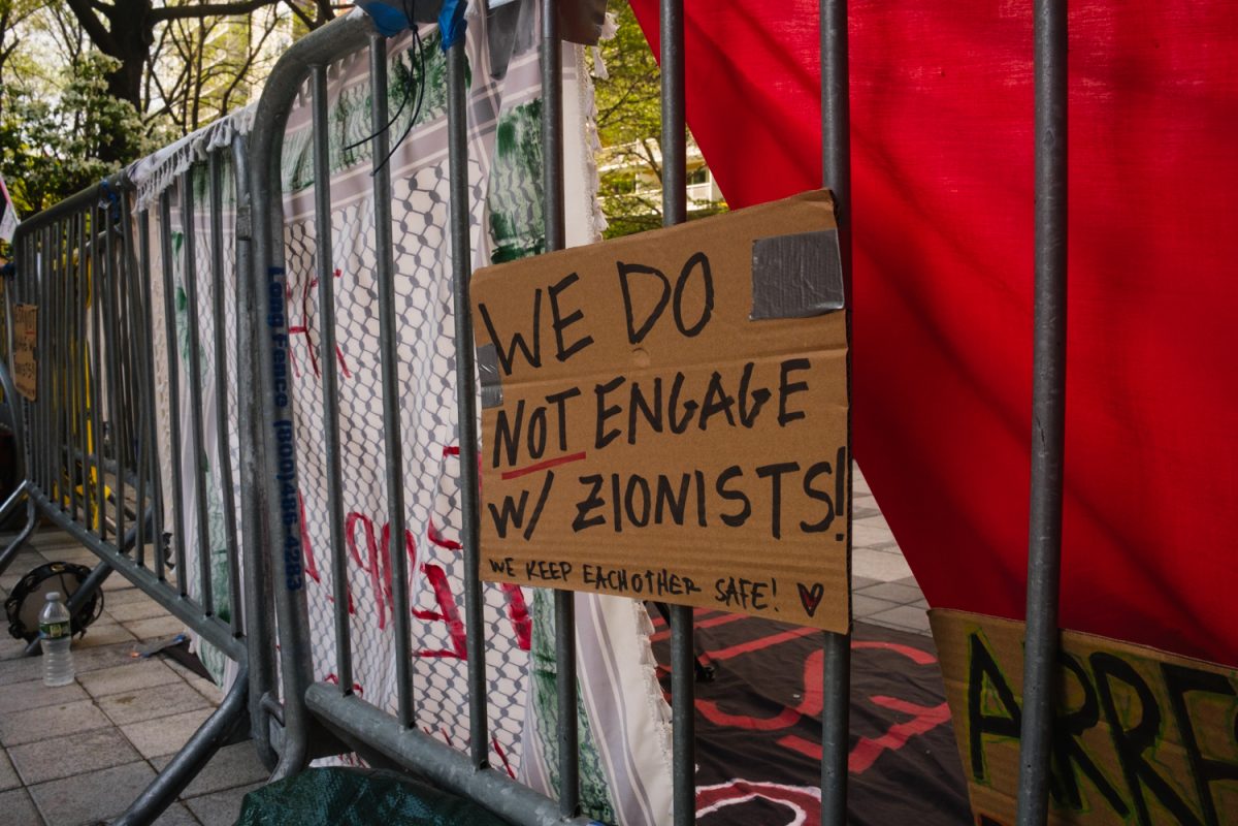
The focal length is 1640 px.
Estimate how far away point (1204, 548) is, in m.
1.339
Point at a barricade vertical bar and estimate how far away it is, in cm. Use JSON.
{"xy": [280, 389], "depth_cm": 225.7}
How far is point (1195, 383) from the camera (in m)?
1.327
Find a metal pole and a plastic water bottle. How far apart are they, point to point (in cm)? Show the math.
Metal pole: at (466, 391), depth ≈ 177.3 cm
Plastic water bottle: at (56, 641), depth ≈ 358.4 cm
Gap in the image plane ≈ 118.8 cm
Depth gap = 358.4 - 177.3 = 181.1 cm
Distance = sqrt(gap in the image plane^2 + depth gap^2) = sqrt(118.8^2 + 181.1^2) = 216.6 cm
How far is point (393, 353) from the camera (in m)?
1.936
